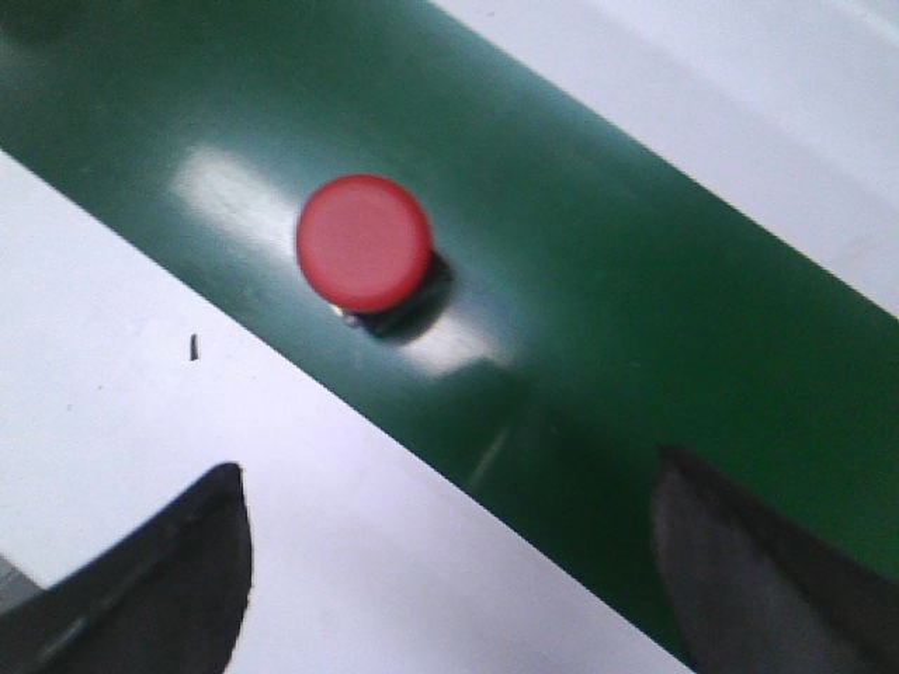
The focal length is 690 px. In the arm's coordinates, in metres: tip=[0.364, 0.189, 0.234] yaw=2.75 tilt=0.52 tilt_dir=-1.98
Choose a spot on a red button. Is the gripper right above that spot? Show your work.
Red button: pixel (363, 235)
Spot straight below the gripper: (458, 468)
Error right in the image ≈ -0.025 m
Error up in the image ≈ 0.066 m
Image right, in the arm's axes = (cos(yaw), sin(yaw)) = (cos(2.75), sin(2.75)) = (-0.924, 0.382)
Image up, in the arm's axes = (-sin(yaw), cos(yaw)) = (-0.382, -0.924)
Move = error right × image right + error up × image up = -0.025 × (-0.924, 0.382) + 0.066 × (-0.382, -0.924) = (-0.002, -0.071) m
Goal = tip + move = (0.364, 0.189) + (-0.002, -0.071) = (0.362, 0.118) m
Length of the move = √((-0.002)² + (-0.071)²) = 0.071 m
Lined up (within 0.02 m)? 0.071 ≥ 0.02, so no
